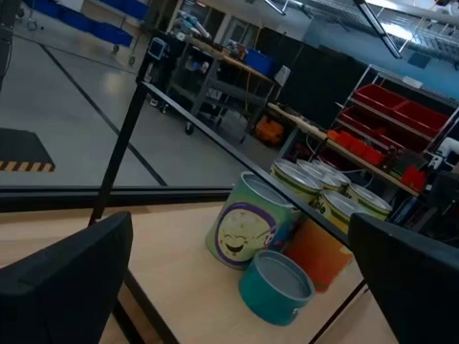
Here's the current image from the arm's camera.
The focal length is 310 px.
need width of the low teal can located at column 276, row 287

~0.056 m

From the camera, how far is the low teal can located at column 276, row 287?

~0.275 m

